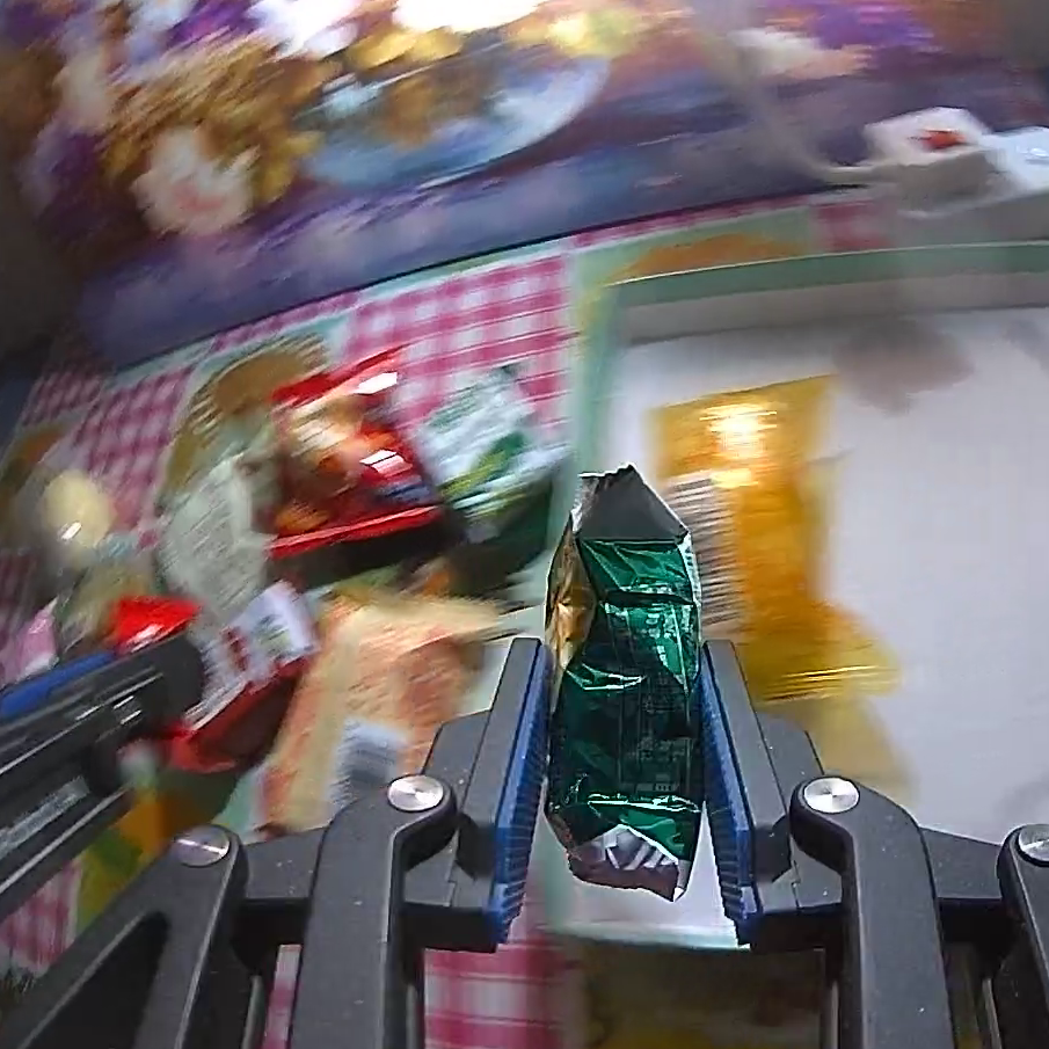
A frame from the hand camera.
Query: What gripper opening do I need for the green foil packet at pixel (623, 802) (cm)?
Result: approx. 2.2 cm
